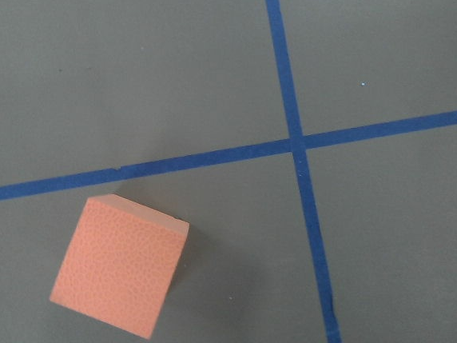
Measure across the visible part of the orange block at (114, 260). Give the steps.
Real span ≈ 6.0 cm
Opposite edges: (69, 243), (170, 281)
Span in the image = √((170 - 69)² + (281 - 243)²) = 108 px
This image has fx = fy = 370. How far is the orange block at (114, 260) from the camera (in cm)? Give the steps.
Distance = focal length × real span / span in the image = 370 × 6.0 / 108 = 20.6 cm
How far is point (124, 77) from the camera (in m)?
0.275
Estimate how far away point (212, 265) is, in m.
0.269
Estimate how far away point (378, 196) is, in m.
0.270
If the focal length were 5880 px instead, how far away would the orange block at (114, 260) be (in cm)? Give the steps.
Distance = focal length × real span / span in the image = 5880 × 6.0 / 108 = 326.7 cm
